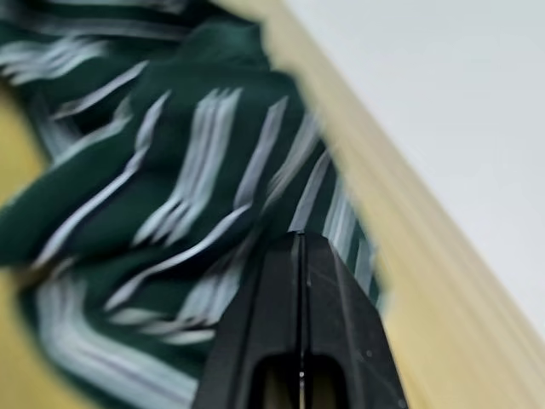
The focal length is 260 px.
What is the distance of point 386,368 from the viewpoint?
0.055 m

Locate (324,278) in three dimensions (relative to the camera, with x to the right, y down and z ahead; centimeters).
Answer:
(1.2, 1.5, 6.6)

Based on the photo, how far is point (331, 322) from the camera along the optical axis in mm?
58

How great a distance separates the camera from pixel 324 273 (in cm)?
6.7

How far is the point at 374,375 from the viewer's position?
0.053 meters

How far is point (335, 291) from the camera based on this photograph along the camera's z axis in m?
0.063

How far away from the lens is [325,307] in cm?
6.0

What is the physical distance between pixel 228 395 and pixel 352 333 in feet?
0.095

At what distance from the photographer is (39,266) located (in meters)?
0.146

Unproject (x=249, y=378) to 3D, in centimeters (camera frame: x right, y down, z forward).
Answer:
(-0.6, 3.3, 5.4)

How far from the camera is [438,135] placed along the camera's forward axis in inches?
18.43

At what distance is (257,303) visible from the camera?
6.2 cm

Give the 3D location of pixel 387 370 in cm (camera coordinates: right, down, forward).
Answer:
(2.3, 3.2, 5.4)
